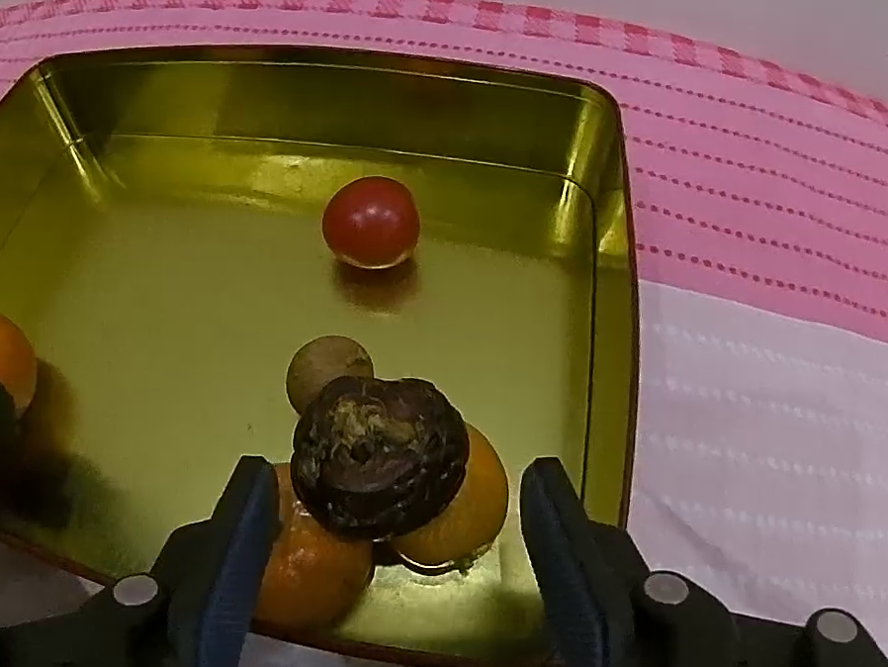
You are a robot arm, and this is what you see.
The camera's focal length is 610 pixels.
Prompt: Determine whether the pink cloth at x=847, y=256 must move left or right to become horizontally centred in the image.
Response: Left.

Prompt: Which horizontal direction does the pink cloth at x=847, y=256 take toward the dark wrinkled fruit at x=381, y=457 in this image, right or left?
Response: Left.

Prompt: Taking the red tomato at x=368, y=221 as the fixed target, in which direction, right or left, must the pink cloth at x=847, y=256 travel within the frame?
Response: Left.

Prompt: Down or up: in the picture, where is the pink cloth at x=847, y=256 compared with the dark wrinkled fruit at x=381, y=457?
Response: Up.

